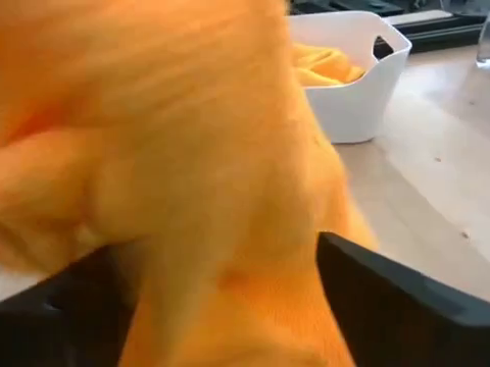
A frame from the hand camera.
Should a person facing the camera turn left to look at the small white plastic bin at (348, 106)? yes
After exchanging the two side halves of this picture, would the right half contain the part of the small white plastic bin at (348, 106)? no
